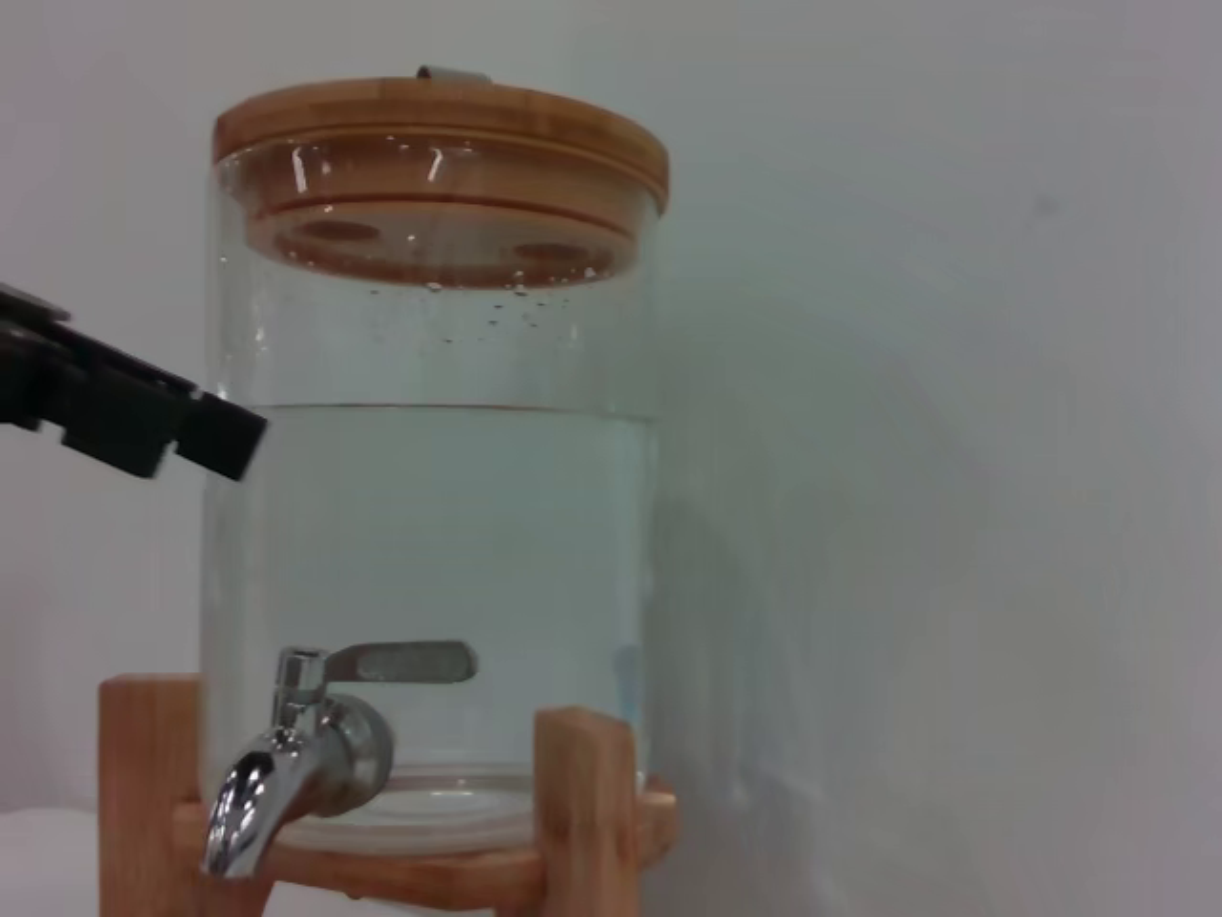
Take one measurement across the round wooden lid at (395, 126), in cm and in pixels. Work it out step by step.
True size ≈ 13.2 cm
Opposite edges: (233, 108), (666, 157)
Apparent size = √((666 - 233)² + (157 - 108)²) = 436 px
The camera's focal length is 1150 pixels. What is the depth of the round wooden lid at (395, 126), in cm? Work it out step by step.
Distance = focal length × true size / apparent size = 1150 × 13.2 / 436 = 34.8 cm
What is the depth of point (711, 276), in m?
0.484
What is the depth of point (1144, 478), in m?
0.390
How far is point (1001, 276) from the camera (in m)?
0.417
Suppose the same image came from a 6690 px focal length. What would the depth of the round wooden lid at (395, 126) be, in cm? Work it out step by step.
Distance = focal length × true size / apparent size = 6690 × 13.2 / 436 = 202.5 cm
